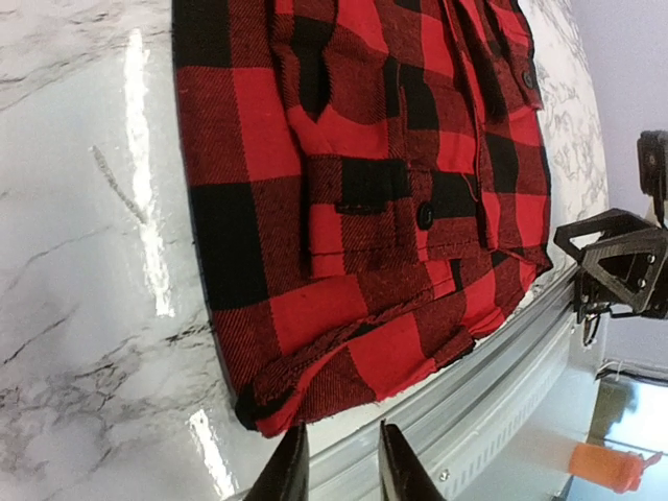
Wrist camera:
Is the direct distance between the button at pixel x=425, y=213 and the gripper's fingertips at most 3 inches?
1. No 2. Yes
1
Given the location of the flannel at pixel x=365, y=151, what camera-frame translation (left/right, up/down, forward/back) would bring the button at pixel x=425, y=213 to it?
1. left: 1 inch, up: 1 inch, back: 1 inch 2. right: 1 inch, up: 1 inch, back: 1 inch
1
